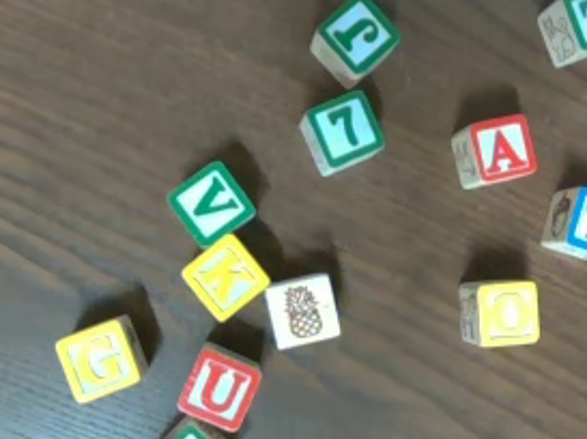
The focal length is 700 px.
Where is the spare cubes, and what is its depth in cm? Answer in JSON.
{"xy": [497, 153], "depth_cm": 33.9}
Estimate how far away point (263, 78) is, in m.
0.35
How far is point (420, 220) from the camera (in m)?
0.36
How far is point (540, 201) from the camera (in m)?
0.37
